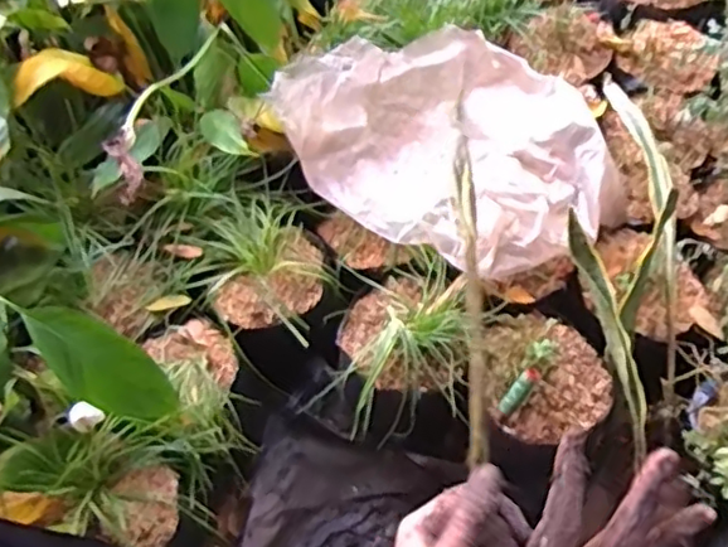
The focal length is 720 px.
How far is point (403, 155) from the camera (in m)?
0.791
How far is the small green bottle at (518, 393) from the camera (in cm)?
73.7
